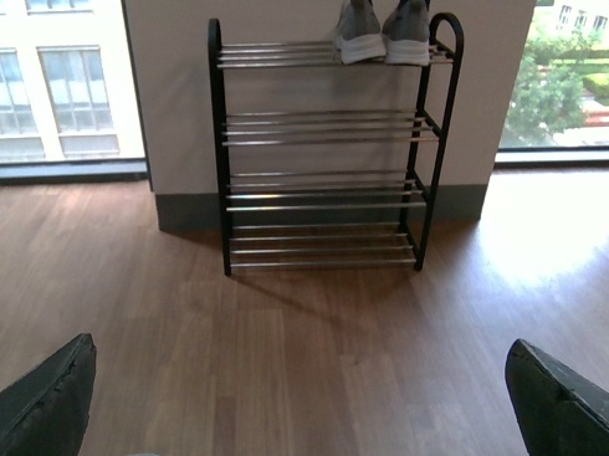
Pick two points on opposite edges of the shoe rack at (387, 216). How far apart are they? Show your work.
True span: about 49.6 cm
Opposite edges: (215, 147), (446, 141)
Apparent span = sqrt((446 - 215)^2 + (147 - 141)^2) = 231 px
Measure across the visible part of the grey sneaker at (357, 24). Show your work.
True span: about 8.2 cm
Opposite edges: (335, 30), (378, 20)
Apparent span = sqrt((378 - 335)^2 + (30 - 20)^2) = 44 px
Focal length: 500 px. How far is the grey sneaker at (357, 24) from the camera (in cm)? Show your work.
Distance = focal length * true span / apparent span = 500 * 8.2 / 44 = 93.2 cm
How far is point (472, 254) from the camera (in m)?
1.22
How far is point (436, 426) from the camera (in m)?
0.80
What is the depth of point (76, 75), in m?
1.55
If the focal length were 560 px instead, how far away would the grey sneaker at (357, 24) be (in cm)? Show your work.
Distance = focal length * true span / apparent span = 560 * 8.2 / 44 = 104.4 cm
